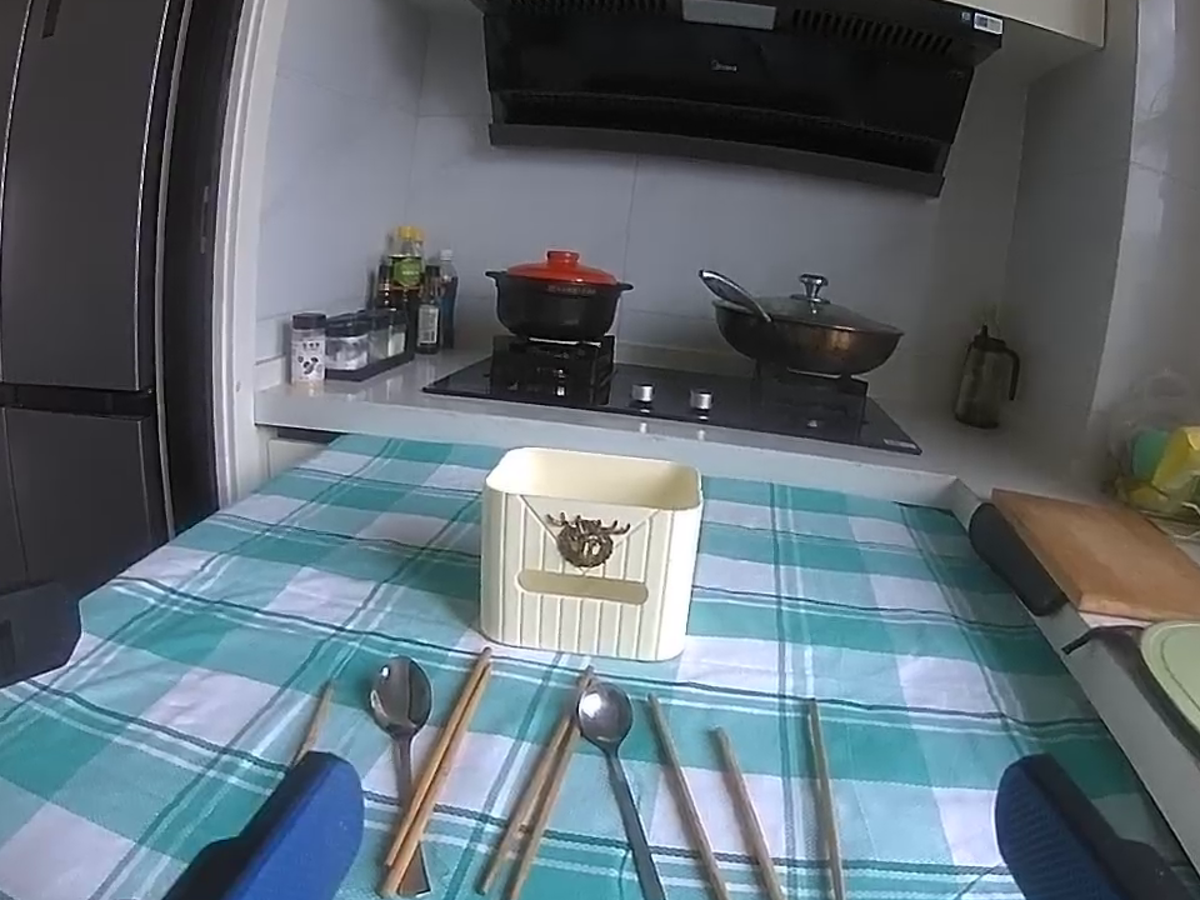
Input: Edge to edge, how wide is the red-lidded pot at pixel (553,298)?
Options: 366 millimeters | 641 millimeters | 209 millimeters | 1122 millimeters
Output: 209 millimeters
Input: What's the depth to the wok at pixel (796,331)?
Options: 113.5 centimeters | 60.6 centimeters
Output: 113.5 centimeters
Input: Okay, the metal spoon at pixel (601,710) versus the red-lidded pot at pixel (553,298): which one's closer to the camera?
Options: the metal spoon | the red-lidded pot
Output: the metal spoon
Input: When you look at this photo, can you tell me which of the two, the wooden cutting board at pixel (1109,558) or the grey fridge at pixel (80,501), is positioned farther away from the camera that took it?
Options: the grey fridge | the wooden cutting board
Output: the grey fridge
